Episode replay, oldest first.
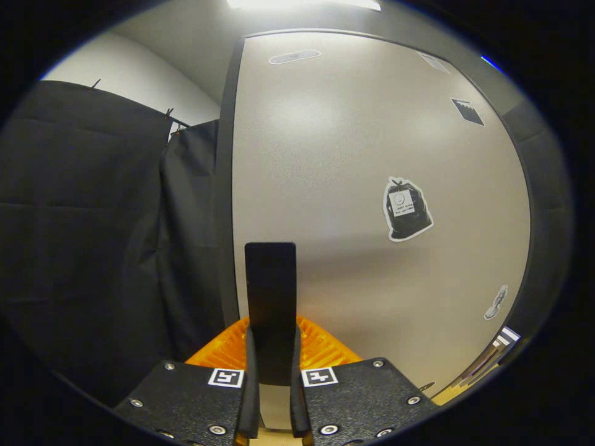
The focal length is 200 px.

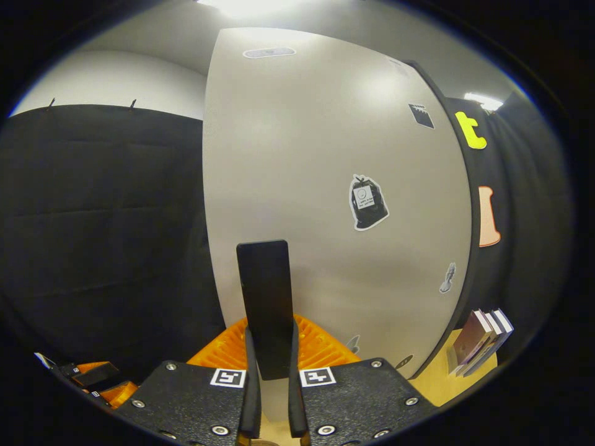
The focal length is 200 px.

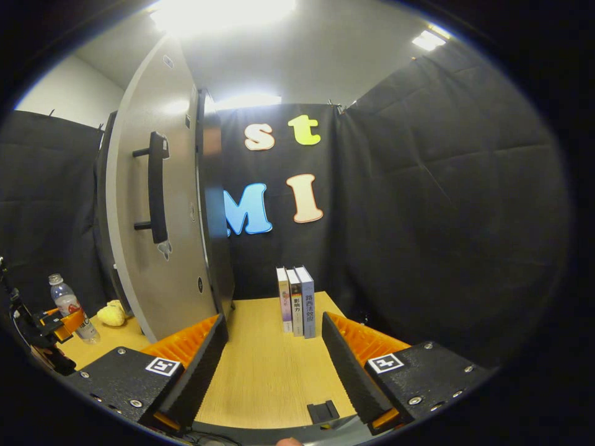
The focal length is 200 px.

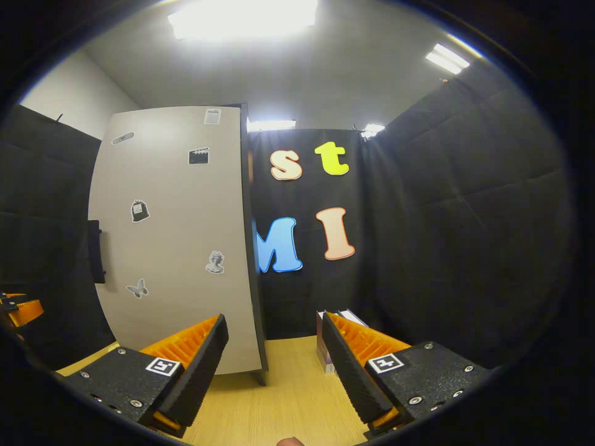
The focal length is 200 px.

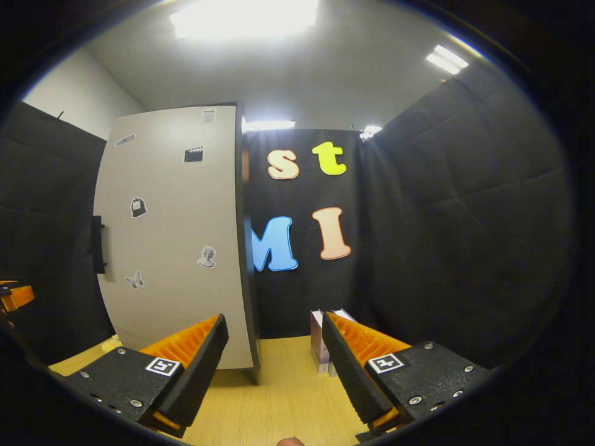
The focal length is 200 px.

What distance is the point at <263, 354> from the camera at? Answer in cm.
Around 60.2 cm.
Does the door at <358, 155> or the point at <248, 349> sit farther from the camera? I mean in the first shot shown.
My answer is the door at <358, 155>.
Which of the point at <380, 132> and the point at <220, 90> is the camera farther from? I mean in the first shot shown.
I think the point at <220, 90>.
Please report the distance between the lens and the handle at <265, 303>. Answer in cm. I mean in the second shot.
The camera is 11.7 cm from the handle at <265, 303>.
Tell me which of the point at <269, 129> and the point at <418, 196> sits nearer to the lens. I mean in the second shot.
I'd say the point at <418, 196>.
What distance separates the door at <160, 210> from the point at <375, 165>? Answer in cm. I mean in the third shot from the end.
Somewhere around 95.2 cm.
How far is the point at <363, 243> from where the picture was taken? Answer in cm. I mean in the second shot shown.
The camera is 17.4 cm from the point at <363, 243>.
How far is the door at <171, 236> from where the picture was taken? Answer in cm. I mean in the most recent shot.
39.7 cm or so.
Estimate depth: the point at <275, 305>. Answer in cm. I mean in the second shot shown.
Estimated at 11.8 cm.
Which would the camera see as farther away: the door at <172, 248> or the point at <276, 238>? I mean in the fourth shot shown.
The point at <276, 238> sits farther back.
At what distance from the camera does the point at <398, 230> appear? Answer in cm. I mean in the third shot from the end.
Somewhere near 78.7 cm.
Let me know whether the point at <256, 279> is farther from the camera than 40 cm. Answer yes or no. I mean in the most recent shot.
Yes.
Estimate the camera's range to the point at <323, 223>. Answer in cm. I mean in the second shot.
18.5 cm, roughly.
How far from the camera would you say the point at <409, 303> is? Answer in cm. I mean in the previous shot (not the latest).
Somewhere near 73.8 cm.
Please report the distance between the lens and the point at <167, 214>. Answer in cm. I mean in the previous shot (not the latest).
Approximately 37.5 cm.
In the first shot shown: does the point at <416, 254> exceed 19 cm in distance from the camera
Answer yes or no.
No.
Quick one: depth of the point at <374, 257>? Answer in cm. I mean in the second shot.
It's about 17.1 cm away.
